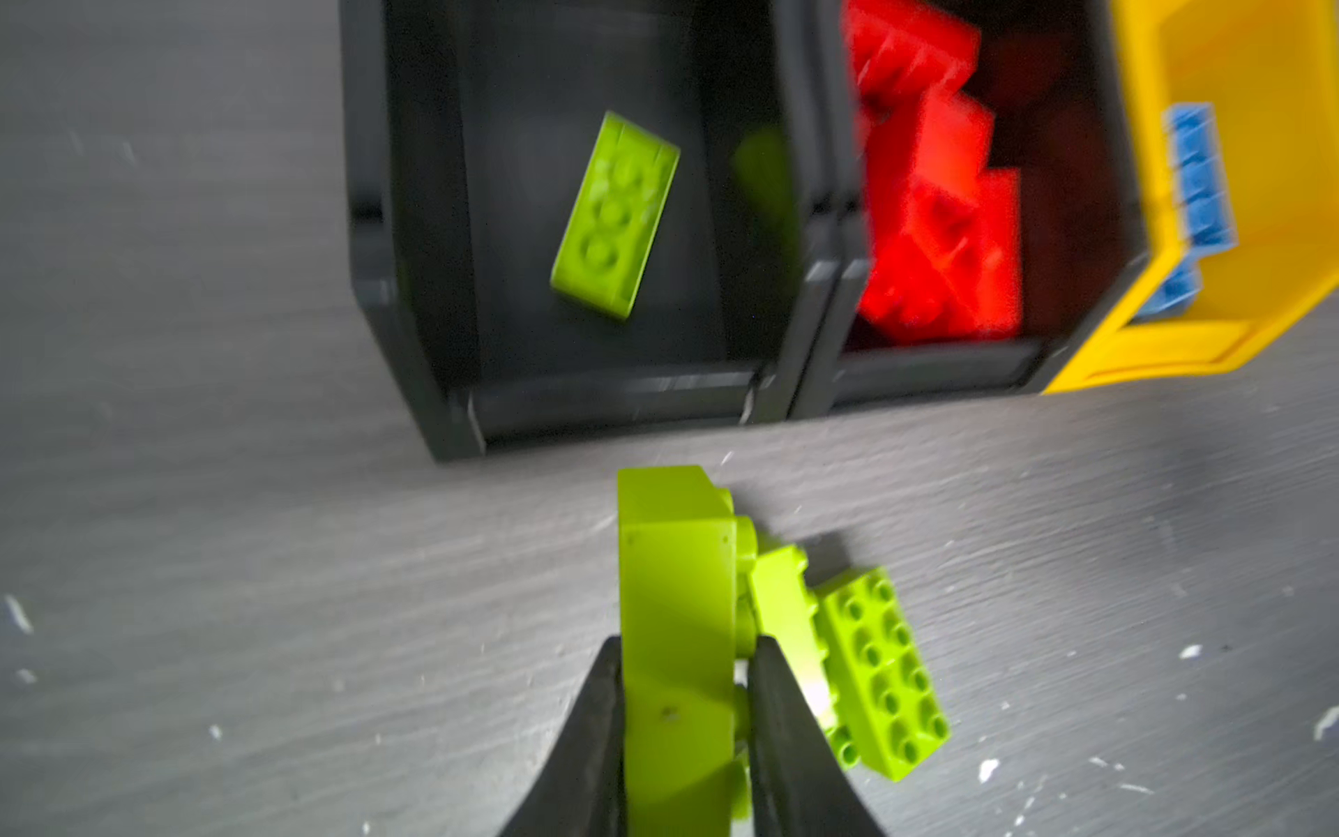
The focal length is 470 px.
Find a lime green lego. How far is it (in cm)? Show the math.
Position in the image: (634, 161)
Edge pixels: (587, 303), (644, 131)
Size in pixels = sqrt((644 - 587)^2 + (303 - 131)^2) = 181 px
Real size: about 7.0 cm
Depth = focal length * real size / size in pixels = 470 * 7.0 / 181 = 18.2 cm
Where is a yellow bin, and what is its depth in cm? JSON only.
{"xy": [1206, 47], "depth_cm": 22.3}
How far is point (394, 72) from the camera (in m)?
0.11
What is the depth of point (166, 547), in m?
0.16
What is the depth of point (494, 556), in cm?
17.9
